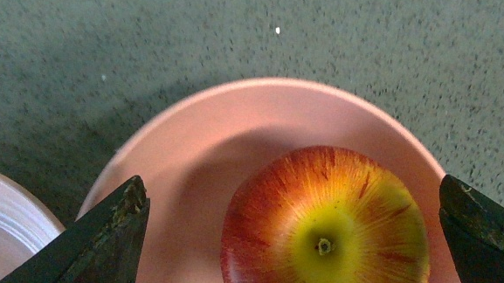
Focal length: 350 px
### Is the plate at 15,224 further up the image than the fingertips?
no

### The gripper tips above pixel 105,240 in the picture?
yes

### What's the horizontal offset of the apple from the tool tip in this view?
right by 1.1 cm

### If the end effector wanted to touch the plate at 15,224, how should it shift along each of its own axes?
left by 11.1 cm, then down by 4.7 cm, then forward by 2.5 cm

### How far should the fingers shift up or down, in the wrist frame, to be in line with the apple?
down by 1.2 cm

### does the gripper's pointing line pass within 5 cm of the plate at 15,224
no

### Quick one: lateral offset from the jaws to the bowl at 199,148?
left by 3.2 cm

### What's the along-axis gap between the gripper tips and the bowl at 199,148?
3.9 cm

